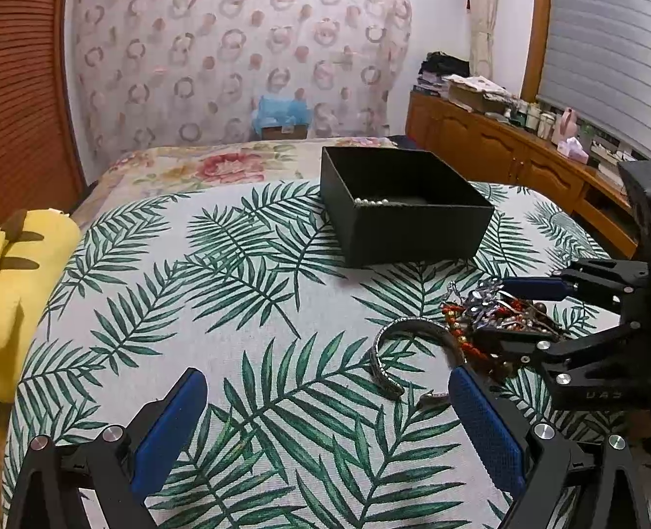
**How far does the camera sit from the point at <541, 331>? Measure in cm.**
17.9

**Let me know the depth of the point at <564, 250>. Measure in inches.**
11.7

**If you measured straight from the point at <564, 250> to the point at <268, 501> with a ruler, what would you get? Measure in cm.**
40.4

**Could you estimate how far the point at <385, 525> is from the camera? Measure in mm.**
101

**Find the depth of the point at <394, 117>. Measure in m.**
2.125

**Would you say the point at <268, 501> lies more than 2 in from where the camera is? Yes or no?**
Yes

